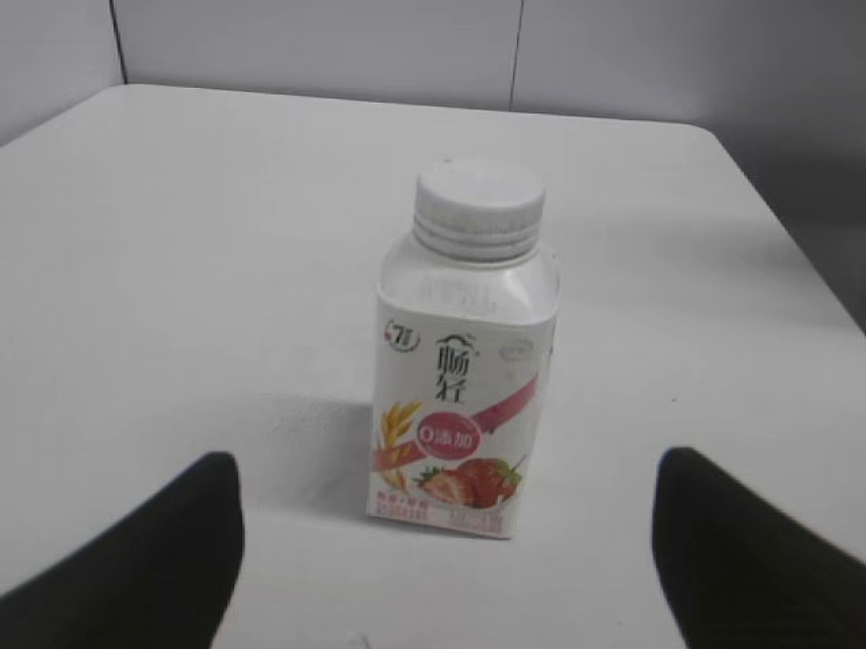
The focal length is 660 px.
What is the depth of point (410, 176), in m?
0.512
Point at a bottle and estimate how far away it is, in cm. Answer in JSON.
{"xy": [460, 392], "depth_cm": 20.7}
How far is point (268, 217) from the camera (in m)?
0.444
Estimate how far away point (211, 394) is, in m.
0.297
